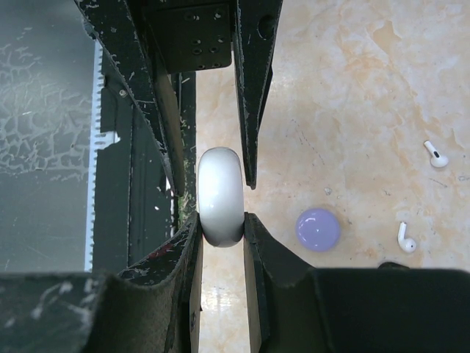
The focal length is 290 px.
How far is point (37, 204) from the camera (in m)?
0.42
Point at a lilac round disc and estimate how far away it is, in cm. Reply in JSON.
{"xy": [317, 227], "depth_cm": 32.2}
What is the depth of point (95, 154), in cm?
40.6
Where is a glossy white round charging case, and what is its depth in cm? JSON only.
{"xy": [219, 170], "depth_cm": 12.7}
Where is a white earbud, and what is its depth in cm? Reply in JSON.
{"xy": [407, 244], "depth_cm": 31.0}
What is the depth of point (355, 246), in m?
0.33
